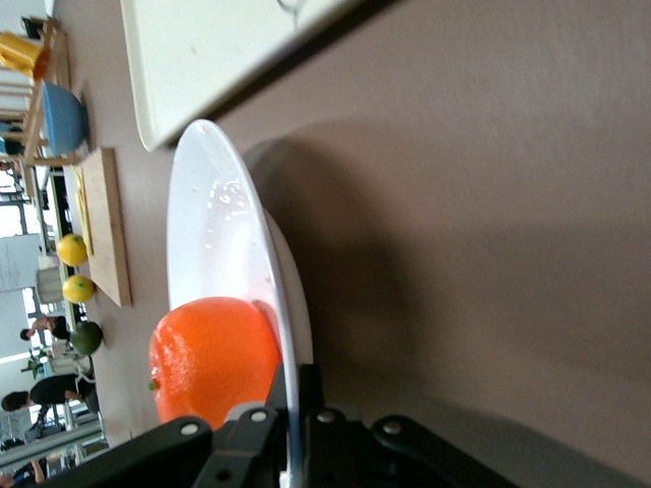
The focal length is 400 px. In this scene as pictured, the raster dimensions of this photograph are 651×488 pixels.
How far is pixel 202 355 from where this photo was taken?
0.18 metres

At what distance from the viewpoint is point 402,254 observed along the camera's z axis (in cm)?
15.4

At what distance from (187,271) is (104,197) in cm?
39.7

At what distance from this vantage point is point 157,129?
36.3 centimetres

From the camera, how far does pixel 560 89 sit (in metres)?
0.10

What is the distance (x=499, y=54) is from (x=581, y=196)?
0.05 meters

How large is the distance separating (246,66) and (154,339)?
5.84 inches

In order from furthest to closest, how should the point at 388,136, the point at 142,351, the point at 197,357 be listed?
the point at 142,351 → the point at 197,357 → the point at 388,136

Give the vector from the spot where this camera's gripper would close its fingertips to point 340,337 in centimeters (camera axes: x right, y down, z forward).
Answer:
(1.7, -1.6, 2.6)

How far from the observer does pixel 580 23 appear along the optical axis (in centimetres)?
9.7

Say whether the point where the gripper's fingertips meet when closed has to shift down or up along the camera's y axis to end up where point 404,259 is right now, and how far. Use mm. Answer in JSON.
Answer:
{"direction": "up", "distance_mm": 54}

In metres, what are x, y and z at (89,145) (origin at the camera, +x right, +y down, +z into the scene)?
(-0.463, -0.194, 0.756)

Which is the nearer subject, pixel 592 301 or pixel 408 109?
pixel 592 301

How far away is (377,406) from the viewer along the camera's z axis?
0.17 meters

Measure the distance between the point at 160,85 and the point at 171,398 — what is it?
281 millimetres

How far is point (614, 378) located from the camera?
10.1 centimetres

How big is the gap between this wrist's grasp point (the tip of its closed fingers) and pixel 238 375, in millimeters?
35

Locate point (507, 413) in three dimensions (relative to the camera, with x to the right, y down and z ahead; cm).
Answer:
(5.8, 5.4, 12.6)

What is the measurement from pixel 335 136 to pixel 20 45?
920 millimetres

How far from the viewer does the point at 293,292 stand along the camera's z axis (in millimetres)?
147

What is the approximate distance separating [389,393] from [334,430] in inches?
2.52

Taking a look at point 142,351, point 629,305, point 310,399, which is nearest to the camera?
point 629,305

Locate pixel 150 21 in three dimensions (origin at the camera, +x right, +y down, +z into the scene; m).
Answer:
(-0.157, -0.198, 0.344)

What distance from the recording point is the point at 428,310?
0.15 m

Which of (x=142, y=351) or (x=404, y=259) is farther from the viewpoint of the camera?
(x=142, y=351)

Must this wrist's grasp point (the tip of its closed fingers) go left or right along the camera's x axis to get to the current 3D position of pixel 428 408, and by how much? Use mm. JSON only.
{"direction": "right", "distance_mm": 50}
